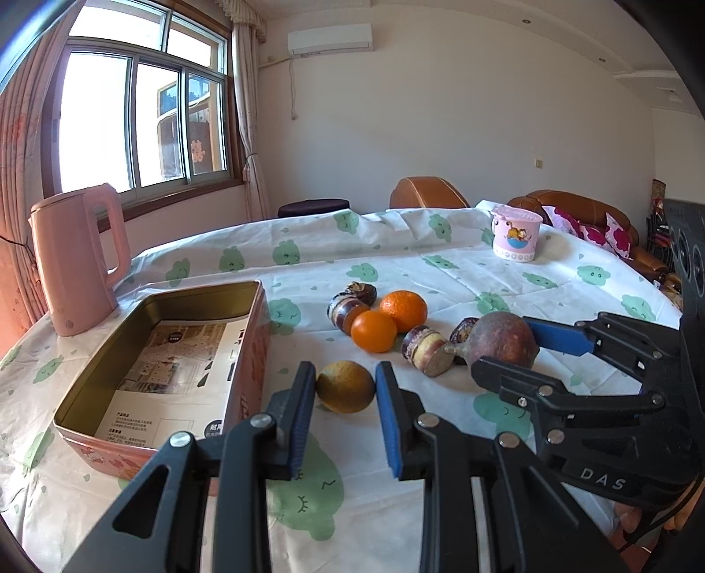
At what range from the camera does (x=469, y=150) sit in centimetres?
210.1

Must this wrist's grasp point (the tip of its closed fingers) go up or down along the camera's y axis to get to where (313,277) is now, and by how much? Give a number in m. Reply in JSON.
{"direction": "up", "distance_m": 0.068}

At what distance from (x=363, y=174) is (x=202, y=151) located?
4.788 ft

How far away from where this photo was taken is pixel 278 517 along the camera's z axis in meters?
0.11

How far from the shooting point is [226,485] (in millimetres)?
50

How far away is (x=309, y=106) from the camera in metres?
2.04

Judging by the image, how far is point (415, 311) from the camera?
0.24 meters

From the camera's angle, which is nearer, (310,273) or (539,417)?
(539,417)

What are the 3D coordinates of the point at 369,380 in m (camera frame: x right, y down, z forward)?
(0.011, 0.035, 0.117)

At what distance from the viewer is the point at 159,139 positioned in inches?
45.98

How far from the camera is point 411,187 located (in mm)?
1445

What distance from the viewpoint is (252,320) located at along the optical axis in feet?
0.67

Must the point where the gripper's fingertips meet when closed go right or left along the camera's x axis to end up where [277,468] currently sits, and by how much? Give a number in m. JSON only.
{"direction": "left", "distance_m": 0.019}

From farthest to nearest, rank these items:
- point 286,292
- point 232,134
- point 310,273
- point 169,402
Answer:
point 232,134
point 310,273
point 286,292
point 169,402

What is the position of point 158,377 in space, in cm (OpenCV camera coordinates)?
(-17.3, 7.0, 20.0)

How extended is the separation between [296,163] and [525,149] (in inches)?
92.88

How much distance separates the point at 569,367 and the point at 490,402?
98mm

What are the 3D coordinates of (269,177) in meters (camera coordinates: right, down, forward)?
(-0.738, -1.214, 2.364)

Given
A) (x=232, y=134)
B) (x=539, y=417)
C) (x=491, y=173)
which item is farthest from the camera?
(x=491, y=173)

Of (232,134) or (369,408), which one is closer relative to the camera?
(369,408)

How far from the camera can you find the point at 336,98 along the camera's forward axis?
6.549ft

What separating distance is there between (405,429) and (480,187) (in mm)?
2817

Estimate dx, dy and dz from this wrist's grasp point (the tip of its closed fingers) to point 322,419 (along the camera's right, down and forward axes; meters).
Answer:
(-0.015, 0.045, 0.039)

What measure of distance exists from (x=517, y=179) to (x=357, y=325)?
9.543 ft

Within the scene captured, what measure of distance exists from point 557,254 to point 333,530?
540 millimetres

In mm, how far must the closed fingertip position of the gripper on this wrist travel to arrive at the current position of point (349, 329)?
111

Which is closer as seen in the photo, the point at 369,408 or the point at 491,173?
the point at 369,408
